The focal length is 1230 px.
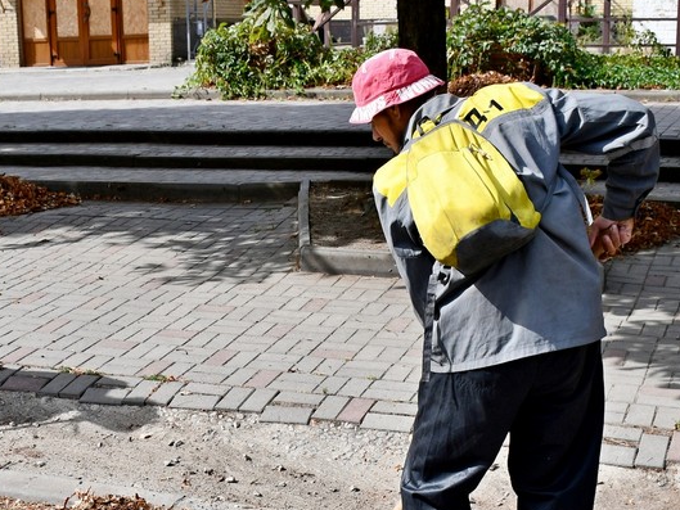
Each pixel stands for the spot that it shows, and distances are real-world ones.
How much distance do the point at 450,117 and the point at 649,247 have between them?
5588 mm

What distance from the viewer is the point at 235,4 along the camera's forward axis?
30977 mm

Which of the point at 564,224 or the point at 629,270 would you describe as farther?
the point at 629,270

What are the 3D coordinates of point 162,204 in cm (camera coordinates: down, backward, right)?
(-46, -1121, -162)

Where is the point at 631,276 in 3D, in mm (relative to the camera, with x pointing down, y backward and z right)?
(148, -8136, 1859)

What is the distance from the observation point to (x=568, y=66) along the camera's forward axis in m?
16.9

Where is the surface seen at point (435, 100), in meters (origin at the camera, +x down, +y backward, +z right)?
(-0.45, -3.68, 0.27)

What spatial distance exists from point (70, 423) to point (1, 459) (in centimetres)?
50

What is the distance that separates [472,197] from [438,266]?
0.35 metres

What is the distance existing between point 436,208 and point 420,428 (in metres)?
0.73

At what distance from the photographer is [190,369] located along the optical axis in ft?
21.4

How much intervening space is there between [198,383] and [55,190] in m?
5.72

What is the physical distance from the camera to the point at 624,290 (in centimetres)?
781

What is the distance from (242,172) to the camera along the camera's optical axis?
12052mm

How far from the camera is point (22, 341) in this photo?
7.08 metres

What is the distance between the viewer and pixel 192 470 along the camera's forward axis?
5.26m

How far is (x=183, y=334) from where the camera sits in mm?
7165

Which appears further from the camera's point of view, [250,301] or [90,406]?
[250,301]

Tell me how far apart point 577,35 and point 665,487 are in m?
16.2

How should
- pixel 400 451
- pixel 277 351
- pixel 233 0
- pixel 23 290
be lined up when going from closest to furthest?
pixel 400 451 < pixel 277 351 < pixel 23 290 < pixel 233 0

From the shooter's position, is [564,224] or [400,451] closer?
[564,224]

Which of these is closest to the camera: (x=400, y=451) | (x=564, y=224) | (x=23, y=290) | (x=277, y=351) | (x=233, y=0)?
(x=564, y=224)

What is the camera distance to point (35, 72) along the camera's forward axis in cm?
2750
